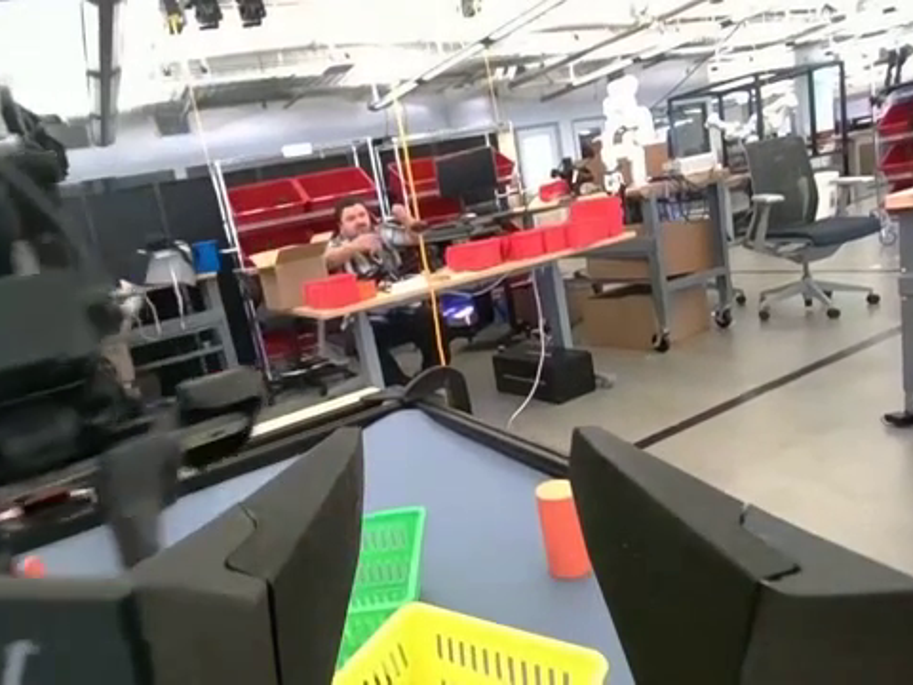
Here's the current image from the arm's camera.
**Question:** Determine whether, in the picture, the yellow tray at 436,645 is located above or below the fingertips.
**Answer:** Below.

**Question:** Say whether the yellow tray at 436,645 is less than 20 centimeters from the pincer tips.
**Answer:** No.

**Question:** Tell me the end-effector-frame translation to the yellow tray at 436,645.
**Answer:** Right by 0.4 centimeters; down by 20.2 centimeters; forward by 14.6 centimeters.

